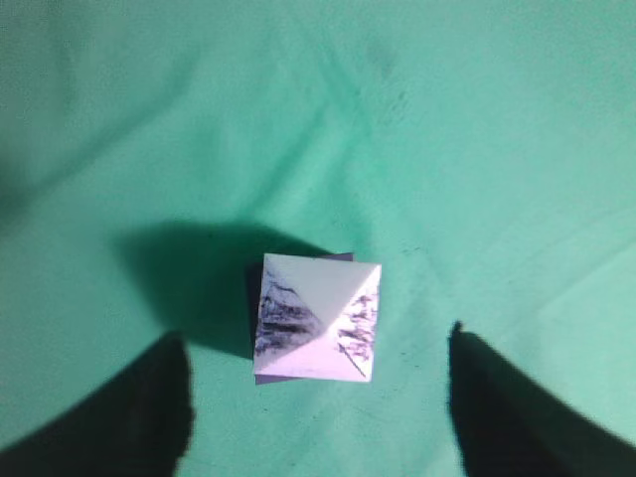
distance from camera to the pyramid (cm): 23.5
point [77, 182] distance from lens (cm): 33.7
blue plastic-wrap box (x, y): no blue plastic-wrap box in view
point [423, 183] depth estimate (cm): 36.0
